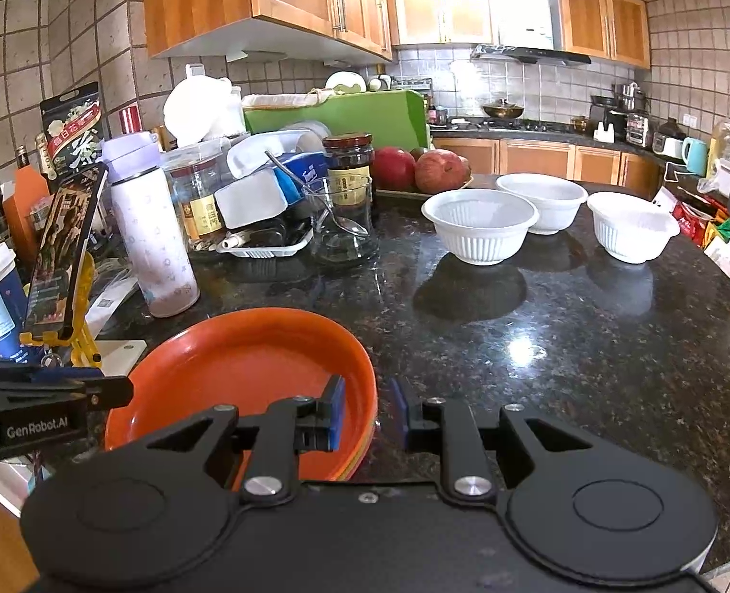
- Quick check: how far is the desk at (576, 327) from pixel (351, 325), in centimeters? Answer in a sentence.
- My estimate is 19.5 cm.
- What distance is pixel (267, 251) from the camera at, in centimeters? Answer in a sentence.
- The camera is 40.6 cm from pixel (267, 251).
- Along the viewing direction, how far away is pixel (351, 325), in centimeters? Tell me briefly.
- 30.4 cm.
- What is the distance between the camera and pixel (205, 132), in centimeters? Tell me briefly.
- Approximately 42.8 cm.
